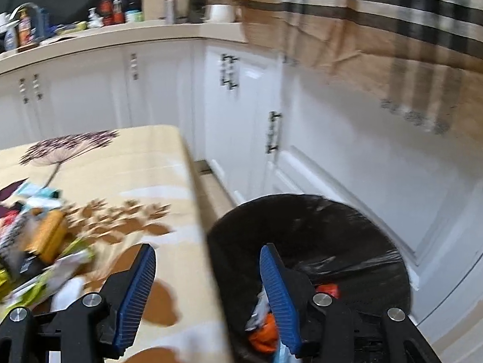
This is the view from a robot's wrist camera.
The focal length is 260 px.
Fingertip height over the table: 54 mm
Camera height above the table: 159 mm
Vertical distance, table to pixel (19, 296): 21 mm
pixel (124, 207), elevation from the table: 0 mm
